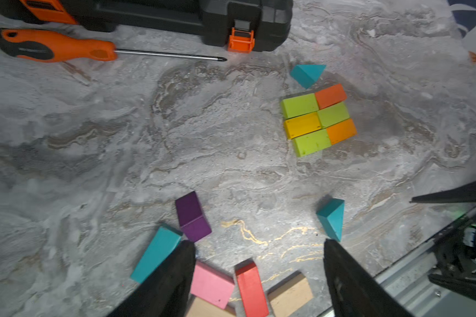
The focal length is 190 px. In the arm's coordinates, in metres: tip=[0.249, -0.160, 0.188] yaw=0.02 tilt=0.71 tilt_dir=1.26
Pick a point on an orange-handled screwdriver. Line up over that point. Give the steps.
Orange-handled screwdriver: at (57, 48)
Where the gripper would land: (227, 208)
Offset right in the image ≈ -0.208 m
Offset up in the image ≈ 0.181 m
Image right, in the arm's axes = (cos(yaw), sin(yaw)) = (cos(0.02), sin(0.02)) = (1.000, 0.020)
Image up, in the arm's axes = (-sin(yaw), cos(yaw)) = (-0.020, 1.000)
Move = offset right * image right + offset up * image up = -0.208 * (1.000, 0.020) + 0.181 * (-0.020, 1.000) = (-0.212, 0.177) m
Goal = tip + move = (0.249, -0.160) + (-0.212, 0.177) = (0.037, 0.017) m
Distance to move = sqrt((-0.212)^2 + 0.177^2) = 0.276 m
Already lined up (within 0.02 m)? 0.276 >= 0.02, so no
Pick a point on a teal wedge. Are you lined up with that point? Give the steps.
Teal wedge: at (307, 74)
Where the gripper would land: (227, 208)
Offset right in the image ≈ 0.119 m
Offset up in the image ≈ 0.195 m
Image right, in the arm's axes = (cos(yaw), sin(yaw)) = (cos(0.02), sin(0.02)) = (1.000, 0.020)
Image up, in the arm's axes = (-sin(yaw), cos(yaw)) = (-0.020, 1.000)
Move = offset right * image right + offset up * image up = 0.119 * (1.000, 0.020) + 0.195 * (-0.020, 1.000) = (0.115, 0.197) m
Goal = tip + move = (0.249, -0.160) + (0.115, 0.197) = (0.364, 0.037) m
Distance to move = sqrt(0.115^2 + 0.197^2) = 0.228 m
Lined up (within 0.02 m)? 0.228 >= 0.02, so no
